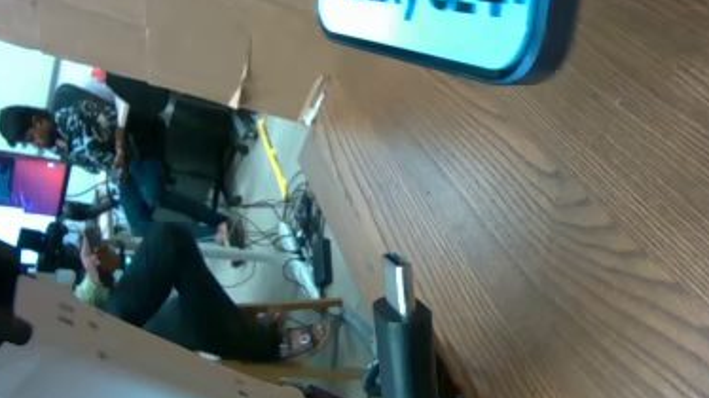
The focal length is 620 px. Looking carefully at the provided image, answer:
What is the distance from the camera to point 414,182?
24.88 inches

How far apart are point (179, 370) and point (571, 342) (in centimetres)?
25.7

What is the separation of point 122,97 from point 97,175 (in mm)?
485

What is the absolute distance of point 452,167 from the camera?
0.58 meters

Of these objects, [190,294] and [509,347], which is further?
[190,294]

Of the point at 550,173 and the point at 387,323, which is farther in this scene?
the point at 550,173

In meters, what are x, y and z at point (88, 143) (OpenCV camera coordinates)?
(-1.431, -0.299, 3.553)

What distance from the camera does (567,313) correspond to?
16.57 inches

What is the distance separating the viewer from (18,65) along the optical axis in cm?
366.9

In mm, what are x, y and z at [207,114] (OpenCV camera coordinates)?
(-813, -472, 3624)

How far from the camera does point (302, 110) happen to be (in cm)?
89.9

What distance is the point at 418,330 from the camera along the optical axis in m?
0.08

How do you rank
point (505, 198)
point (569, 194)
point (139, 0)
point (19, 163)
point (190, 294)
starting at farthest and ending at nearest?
point (19, 163) > point (190, 294) > point (139, 0) > point (505, 198) > point (569, 194)

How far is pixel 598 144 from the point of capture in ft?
1.40

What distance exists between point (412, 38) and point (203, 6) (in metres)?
0.73

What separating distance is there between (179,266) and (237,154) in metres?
1.88

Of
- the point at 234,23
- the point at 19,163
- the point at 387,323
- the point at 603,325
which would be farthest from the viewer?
the point at 19,163

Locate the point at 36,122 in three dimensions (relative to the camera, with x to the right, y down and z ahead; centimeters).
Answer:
(-169.3, -40.8, 355.2)

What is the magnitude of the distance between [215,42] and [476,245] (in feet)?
1.51

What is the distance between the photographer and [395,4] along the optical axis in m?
0.11

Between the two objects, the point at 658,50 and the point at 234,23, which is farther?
the point at 234,23

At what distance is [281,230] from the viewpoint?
10.321 feet

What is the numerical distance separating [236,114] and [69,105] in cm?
89.2
